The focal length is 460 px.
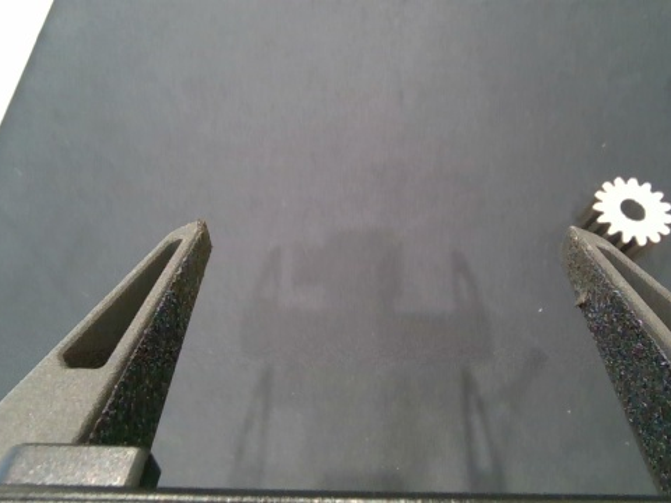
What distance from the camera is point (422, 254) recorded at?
0.27m

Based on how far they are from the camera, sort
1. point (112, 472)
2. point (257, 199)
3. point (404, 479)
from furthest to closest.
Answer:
point (257, 199) → point (404, 479) → point (112, 472)

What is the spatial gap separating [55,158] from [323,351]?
0.22 metres

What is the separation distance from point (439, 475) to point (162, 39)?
351 mm

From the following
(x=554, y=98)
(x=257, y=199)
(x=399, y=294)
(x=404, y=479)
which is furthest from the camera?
(x=554, y=98)

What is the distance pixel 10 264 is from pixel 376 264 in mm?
216

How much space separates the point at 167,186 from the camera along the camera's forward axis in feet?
0.96

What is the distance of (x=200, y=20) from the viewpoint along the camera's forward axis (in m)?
0.36

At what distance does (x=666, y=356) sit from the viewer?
8.1 cm

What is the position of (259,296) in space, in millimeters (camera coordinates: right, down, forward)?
(-43, 26, 258)

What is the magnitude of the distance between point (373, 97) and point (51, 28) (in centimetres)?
26.1

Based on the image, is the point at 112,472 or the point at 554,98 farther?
the point at 554,98

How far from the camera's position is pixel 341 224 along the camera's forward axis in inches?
10.86

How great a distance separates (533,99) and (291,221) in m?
0.19

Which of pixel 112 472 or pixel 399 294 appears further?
pixel 399 294

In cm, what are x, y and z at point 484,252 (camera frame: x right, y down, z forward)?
(8.8, 0.0, 26.4)

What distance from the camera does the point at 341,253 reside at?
0.879ft

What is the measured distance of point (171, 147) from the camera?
0.30 metres

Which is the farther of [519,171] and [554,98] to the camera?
[554,98]

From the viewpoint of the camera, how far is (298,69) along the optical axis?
0.33 meters

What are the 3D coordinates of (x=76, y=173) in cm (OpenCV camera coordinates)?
(-16.8, -5.0, 29.8)

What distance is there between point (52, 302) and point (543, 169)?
0.31m

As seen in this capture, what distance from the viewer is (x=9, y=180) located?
0.975 ft
